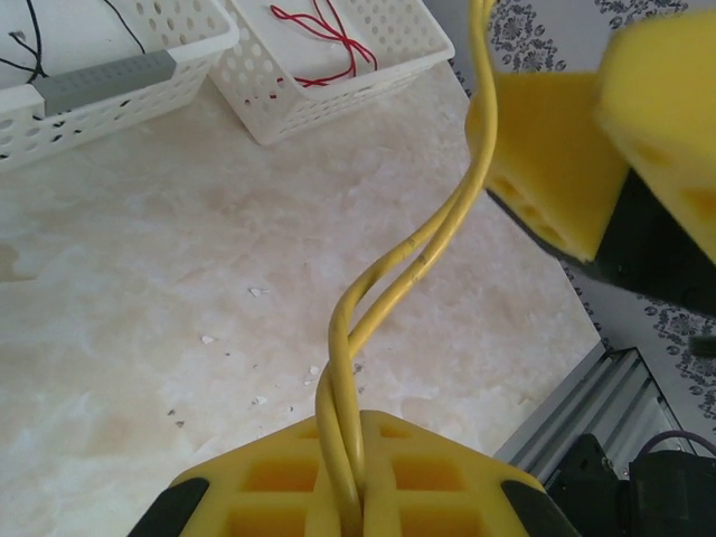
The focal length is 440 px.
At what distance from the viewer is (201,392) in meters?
0.28

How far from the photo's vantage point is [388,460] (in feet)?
0.23

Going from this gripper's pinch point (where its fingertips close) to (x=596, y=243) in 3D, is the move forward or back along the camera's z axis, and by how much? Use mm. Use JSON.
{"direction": "forward", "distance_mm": 39}

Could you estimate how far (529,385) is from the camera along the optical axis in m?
0.46

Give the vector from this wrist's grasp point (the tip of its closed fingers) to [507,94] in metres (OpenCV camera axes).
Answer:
(0.040, -0.080, 0.019)

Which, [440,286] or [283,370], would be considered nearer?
[283,370]

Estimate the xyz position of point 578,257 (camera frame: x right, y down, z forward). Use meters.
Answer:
(0.071, -0.004, 0.137)

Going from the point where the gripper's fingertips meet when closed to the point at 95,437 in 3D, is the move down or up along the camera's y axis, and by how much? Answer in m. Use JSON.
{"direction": "down", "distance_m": 0.057}

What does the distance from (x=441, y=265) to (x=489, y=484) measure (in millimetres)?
401

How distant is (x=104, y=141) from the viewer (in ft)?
1.00

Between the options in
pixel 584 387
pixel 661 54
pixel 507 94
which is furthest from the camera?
pixel 584 387

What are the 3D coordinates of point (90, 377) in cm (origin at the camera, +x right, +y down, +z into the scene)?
(-14.8, 6.0, 24.8)

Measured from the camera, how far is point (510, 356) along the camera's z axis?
465mm

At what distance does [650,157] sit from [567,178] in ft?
0.18

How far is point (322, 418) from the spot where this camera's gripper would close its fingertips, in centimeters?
2.8

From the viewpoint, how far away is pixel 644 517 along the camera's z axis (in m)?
0.32

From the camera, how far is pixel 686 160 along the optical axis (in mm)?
66

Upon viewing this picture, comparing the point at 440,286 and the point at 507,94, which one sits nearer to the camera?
the point at 507,94

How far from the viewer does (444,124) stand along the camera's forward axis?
565 mm

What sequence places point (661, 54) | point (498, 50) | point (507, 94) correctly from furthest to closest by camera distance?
point (498, 50), point (507, 94), point (661, 54)

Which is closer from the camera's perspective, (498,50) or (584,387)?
(584,387)

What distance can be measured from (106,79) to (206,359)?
0.17m

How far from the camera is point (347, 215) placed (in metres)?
0.41

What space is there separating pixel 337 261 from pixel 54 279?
0.676 feet

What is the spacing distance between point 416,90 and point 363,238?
0.26 metres

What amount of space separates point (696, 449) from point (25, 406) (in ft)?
2.50

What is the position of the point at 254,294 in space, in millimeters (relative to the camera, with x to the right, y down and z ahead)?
(-71, 17, 325)
